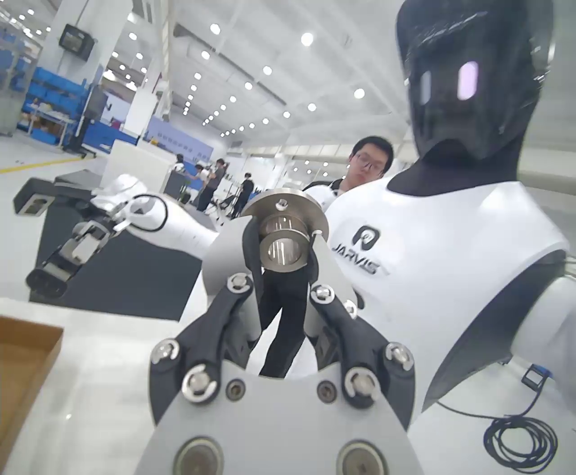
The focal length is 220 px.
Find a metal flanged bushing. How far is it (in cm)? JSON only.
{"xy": [289, 217], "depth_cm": 13.4}
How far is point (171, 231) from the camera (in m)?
0.50
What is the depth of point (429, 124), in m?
0.28
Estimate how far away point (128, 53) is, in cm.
537.2
